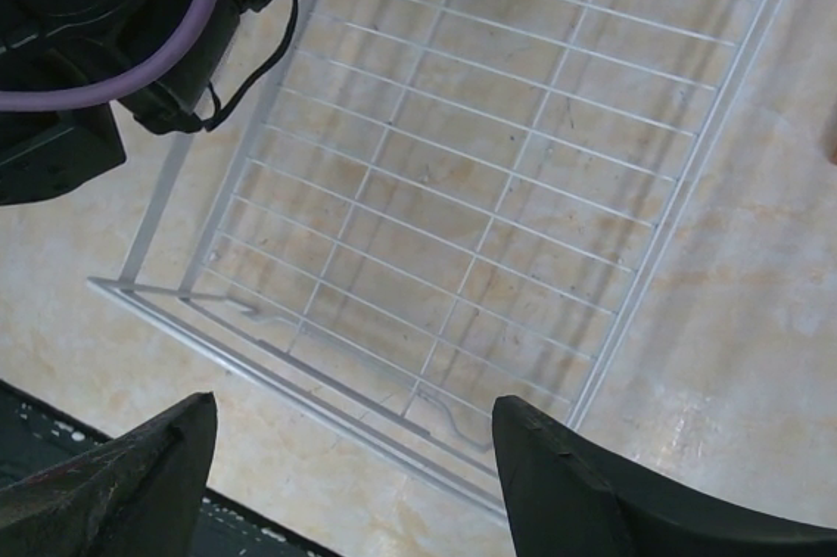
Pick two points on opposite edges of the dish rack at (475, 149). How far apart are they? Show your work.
True span ~ 30.2 cm
Edges: (297, 38), (665, 249)
Apparent span = sqrt((665 - 297)**2 + (249 - 38)**2) = 424 px
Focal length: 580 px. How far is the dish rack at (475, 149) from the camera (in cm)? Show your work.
Depth = focal length * true span / apparent span = 580 * 30.2 / 424 = 41.3 cm
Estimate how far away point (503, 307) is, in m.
0.376
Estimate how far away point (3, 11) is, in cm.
18.9
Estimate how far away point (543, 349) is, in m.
0.366
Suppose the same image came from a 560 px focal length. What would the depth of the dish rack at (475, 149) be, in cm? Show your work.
Depth = focal length * true span / apparent span = 560 * 30.2 / 424 = 39.9 cm
